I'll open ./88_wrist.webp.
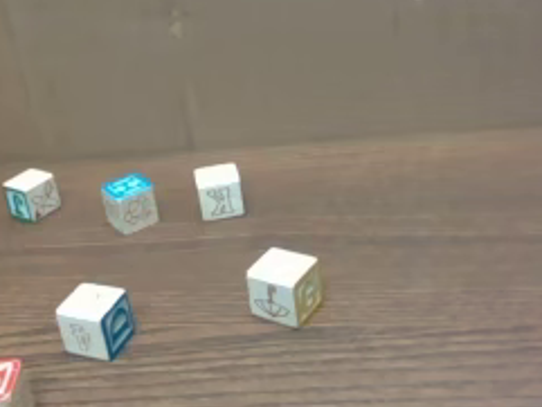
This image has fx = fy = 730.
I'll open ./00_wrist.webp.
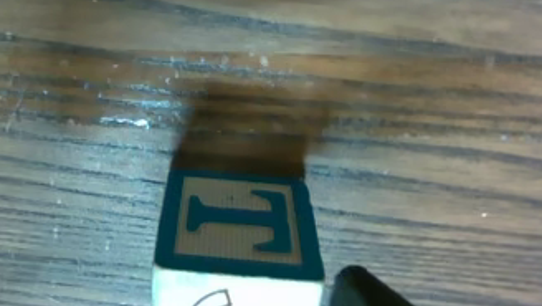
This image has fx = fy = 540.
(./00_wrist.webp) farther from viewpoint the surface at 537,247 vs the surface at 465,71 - the surface at 537,247
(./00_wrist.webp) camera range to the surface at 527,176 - 12 centimetres
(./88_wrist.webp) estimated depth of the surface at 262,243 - 49 centimetres
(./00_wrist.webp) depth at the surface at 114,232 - 13 centimetres
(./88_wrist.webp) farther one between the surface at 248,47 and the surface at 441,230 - the surface at 248,47
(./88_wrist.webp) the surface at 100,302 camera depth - 40 centimetres
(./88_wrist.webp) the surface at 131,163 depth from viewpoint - 64 centimetres
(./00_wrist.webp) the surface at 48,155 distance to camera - 11 centimetres
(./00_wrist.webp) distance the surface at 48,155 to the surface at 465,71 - 9 centimetres
